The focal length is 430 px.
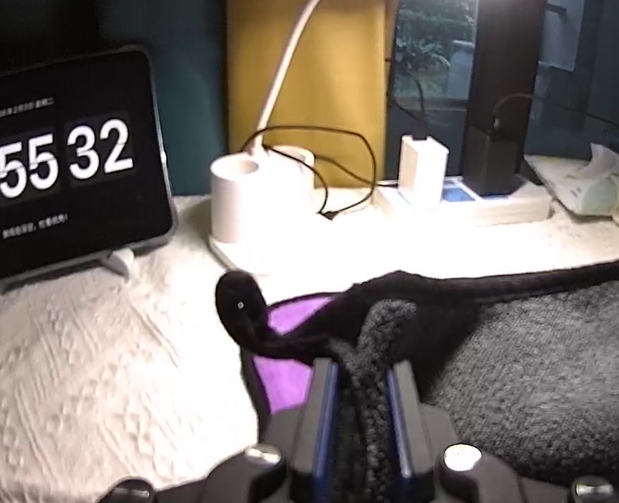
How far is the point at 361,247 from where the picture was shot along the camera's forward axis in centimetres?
36.2

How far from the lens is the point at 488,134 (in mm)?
374

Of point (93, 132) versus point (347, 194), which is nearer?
point (93, 132)

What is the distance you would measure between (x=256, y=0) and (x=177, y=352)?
0.282 metres

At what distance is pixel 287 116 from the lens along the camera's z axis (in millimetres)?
376

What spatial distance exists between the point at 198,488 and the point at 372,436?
4.6cm

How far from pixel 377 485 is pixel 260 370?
15.4 cm

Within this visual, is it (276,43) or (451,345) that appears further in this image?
(276,43)

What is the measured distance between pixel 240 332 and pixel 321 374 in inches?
1.41

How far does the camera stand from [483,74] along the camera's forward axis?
51.9 centimetres

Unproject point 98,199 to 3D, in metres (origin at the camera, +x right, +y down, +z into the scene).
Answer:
(-0.177, -0.044, 0.328)

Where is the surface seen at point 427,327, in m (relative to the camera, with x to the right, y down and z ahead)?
(0.037, 0.024, 0.130)

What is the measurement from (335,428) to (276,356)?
36mm

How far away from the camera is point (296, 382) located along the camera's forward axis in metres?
0.232

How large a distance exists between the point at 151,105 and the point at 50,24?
0.448ft

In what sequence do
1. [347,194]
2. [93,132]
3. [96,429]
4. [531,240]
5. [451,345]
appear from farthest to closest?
[347,194], [531,240], [93,132], [96,429], [451,345]

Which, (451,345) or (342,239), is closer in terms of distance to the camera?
(451,345)

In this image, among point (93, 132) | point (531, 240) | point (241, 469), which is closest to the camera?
point (241, 469)

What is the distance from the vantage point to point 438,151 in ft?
1.164

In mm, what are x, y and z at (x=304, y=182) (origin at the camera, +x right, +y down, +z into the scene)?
(-5, -58, 356)

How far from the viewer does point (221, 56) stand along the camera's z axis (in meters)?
0.365

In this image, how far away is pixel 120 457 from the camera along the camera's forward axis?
0.189 m

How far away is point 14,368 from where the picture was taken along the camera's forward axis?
0.762 ft
